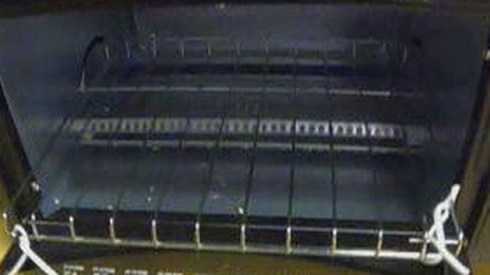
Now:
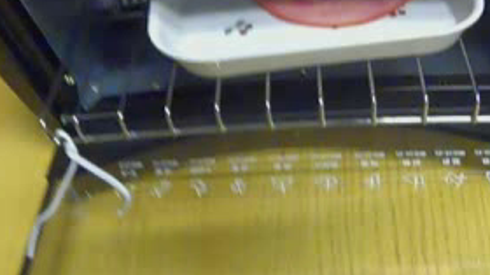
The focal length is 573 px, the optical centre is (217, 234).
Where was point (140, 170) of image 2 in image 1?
[80, 273]
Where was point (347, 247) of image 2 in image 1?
out of view
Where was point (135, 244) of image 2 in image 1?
out of view
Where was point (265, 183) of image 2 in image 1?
out of view
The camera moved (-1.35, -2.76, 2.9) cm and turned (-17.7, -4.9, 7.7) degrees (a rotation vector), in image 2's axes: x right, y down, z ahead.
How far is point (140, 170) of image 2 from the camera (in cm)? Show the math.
Match in image 1: (80, 273)
Lens distortion: too large to triangulate
Estimated depth ~ 31.3 cm
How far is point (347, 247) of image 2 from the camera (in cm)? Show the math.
Match in image 1: out of view, so can't triangulate
Estimated depth ~ 26.3 cm
